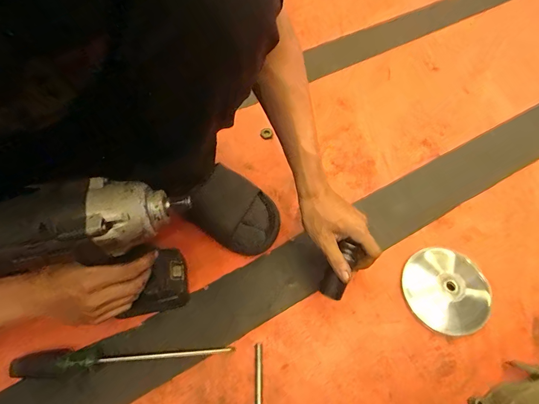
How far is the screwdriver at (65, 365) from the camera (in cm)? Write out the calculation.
Edges: (24, 355), (228, 352)
Actual size across the line of sight ≈ 28.4 cm
Size in pixels = sqrt((228 - 24)^2 + (355 - 352)^2) = 204 px
Focal length ≈ 330 px
Depth = focal length * actual size / size in pixels = 330 * 28.4 / 204 = 45.9 cm
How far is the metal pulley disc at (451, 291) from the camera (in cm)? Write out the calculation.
Edges: (401, 291), (491, 291)
Actual size across the line of sight ≈ 13.9 cm
Size in pixels = 491 - 401 = 90 px
Depth = focal length * actual size / size in pixels = 330 * 13.9 / 90 = 51.0 cm
